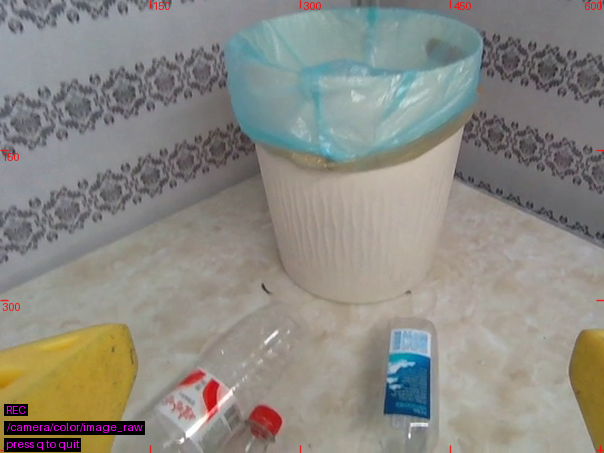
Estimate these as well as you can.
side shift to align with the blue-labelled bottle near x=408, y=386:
right by 2.0 inches
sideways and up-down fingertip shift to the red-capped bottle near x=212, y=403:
left by 4.8 inches, then down by 10.3 inches
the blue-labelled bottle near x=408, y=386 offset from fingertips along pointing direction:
8.1 inches
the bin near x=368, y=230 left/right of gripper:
right
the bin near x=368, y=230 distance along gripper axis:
12.9 inches
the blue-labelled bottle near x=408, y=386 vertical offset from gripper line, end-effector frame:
down by 10.2 inches
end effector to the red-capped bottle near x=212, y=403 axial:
7.4 inches
